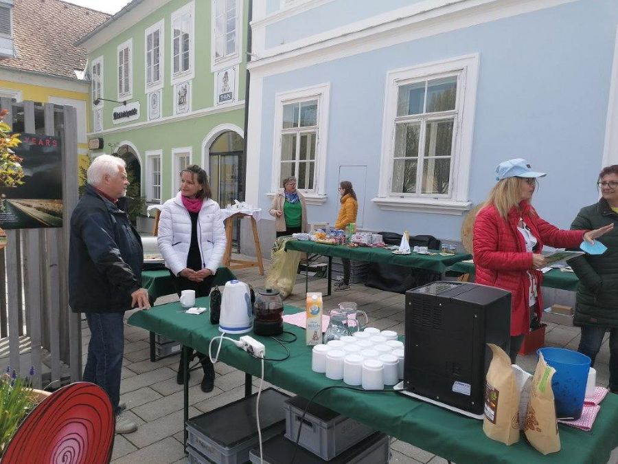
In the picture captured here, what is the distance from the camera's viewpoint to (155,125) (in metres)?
11.9

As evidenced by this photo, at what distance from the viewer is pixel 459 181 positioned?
18.6 ft

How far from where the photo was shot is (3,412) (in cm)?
141

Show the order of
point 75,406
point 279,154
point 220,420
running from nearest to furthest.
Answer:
point 75,406 → point 220,420 → point 279,154

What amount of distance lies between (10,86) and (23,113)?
14.1 m

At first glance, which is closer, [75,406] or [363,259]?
[75,406]

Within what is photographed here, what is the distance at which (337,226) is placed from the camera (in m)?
6.41

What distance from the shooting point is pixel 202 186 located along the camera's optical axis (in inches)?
122

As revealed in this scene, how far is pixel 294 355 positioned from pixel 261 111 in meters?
7.34

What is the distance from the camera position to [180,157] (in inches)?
445

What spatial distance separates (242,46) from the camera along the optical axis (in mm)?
8930

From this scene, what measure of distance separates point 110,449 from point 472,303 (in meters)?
1.33

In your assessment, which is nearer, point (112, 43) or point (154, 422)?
point (154, 422)

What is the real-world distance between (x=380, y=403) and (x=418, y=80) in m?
5.52

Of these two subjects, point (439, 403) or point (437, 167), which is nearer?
point (439, 403)

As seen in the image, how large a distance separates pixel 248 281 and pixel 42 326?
11.5 ft

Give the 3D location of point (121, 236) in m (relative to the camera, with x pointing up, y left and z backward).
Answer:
(-0.02, 1.03, -2.37)

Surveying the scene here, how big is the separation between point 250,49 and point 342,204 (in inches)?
174

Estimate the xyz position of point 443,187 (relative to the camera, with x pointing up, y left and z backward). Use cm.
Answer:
(61, -185, -594)

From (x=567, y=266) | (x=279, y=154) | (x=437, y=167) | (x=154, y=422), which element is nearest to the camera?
(x=154, y=422)

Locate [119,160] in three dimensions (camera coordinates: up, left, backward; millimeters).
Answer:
(390, 1032, -2361)

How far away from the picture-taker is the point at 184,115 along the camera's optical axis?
35.0ft

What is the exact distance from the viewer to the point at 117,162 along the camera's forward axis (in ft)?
7.77
